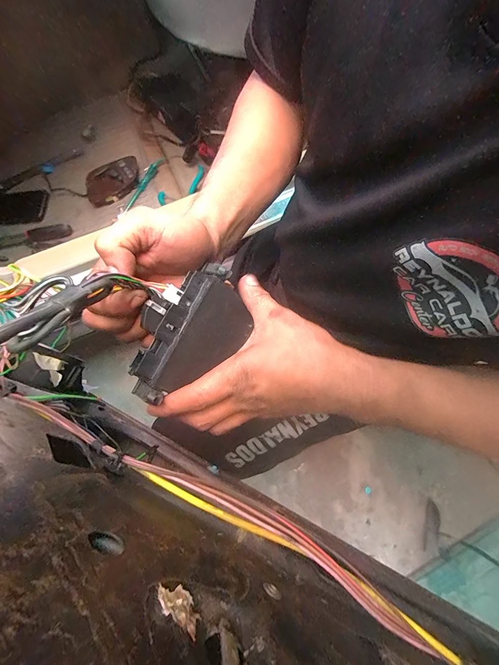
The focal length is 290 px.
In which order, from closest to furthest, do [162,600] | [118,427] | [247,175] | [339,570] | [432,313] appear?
[162,600]
[339,570]
[432,313]
[247,175]
[118,427]

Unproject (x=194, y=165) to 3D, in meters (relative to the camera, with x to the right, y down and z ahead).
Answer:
(-0.126, -0.384, 0.658)

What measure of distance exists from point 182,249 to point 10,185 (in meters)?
0.743

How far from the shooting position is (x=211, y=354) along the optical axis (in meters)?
0.247

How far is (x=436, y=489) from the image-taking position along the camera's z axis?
0.675 metres

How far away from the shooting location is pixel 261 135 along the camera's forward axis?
293 mm

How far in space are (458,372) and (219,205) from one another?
24.3cm

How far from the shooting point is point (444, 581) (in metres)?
0.582

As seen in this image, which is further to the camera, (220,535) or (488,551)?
(488,551)

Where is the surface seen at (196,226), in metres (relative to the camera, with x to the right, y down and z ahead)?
(-0.042, -0.084, 0.227)

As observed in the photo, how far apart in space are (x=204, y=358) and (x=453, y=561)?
2.448 feet

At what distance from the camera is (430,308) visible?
0.211 meters

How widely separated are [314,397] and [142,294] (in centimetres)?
15.0

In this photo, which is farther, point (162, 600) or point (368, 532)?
point (368, 532)

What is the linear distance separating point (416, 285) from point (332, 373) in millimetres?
90

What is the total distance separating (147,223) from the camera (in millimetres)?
202

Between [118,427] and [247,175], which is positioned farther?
[118,427]

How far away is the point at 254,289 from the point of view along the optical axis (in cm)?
25.3

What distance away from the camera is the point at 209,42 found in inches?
16.12

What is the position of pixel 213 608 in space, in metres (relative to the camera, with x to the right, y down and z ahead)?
(-0.014, 0.105, 0.109)

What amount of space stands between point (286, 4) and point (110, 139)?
0.646 metres

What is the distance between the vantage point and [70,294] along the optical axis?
0.512 feet

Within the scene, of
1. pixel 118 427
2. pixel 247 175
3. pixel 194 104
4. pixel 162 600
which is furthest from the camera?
pixel 194 104
